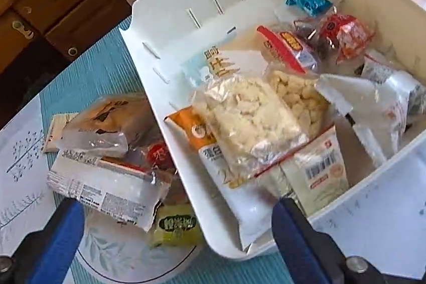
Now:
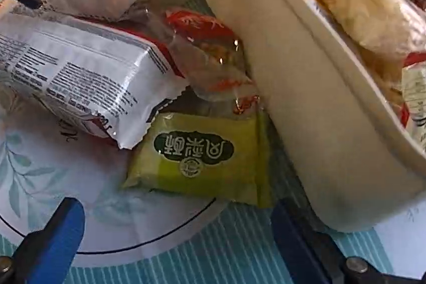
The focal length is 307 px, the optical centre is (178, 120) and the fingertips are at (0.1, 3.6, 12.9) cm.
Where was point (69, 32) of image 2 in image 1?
[100, 172]
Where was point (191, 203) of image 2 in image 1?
[185, 249]
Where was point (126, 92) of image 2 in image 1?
[138, 204]
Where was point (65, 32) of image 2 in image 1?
[98, 172]
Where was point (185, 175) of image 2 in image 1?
[177, 238]
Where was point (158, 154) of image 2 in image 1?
[162, 230]
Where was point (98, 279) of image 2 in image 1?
out of view
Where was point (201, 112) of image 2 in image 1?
[179, 201]
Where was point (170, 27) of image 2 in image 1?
[150, 161]
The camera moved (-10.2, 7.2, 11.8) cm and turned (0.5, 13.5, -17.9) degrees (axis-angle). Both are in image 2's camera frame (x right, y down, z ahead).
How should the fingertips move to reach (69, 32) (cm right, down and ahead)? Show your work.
Same point in image 1: (100, 172)
Lens distortion: too large to triangulate
Depth by eye ≈ 17.2 cm
Right of the camera ≈ -6.5 cm
Down from the camera ≈ -5.3 cm
Offset = (right, down, depth) - fingertips = (-6.5, -5.3, 17.2) - (0.1, 3.6, 12.9) = (-6.6, -8.9, 4.3) cm
If I closed now, would that point be between the fingertips? no
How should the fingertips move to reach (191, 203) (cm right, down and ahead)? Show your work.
Same point in image 1: (185, 249)
Lens distortion: small
Without the rotation = (185, 249) rotated by (-0.5, -13.5, 17.9) degrees = (70, 241)
Parallax in x = 70 - 191 = -121 px
Pixels from centre = 70 - 178 = -108 px
Depth = (focal length * move right - pixels from centre * move ahead) / parallax = (307 * (-10.2) - (-108) * 11.8) / (-121) = (-3131.4 - (-1274.4)) / (-121) = -1857 / (-121) = 15.3 cm
Right of the camera = (x - centre x) * depth / focal length = (191 - 178) * 15.3 / 307 = 0.6 cm
Down from the camera = (y - centre y) * depth / focal length = (203 - 120) * 15.3 / 307 = 4.1 cm
Offset = (right, down, depth) - fingertips = (0.6, 4.1, 15.3) - (0.1, 3.6, 12.9) = (0.5, 0.5, 2.4) cm
If I closed now, would that point be between the fingertips? no
